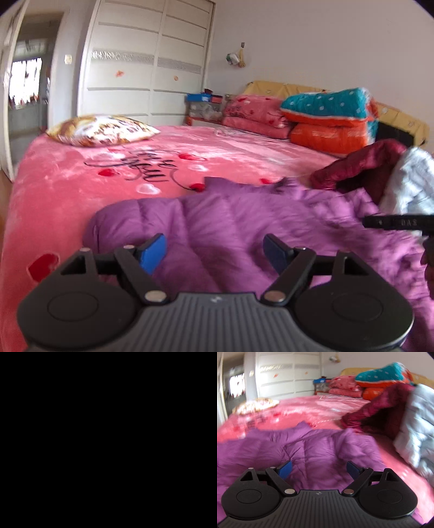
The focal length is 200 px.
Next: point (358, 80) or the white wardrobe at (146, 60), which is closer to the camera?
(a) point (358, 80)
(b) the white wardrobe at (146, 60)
a
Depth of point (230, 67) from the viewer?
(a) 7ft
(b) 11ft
a
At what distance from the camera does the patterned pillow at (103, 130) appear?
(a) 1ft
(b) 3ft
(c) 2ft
c
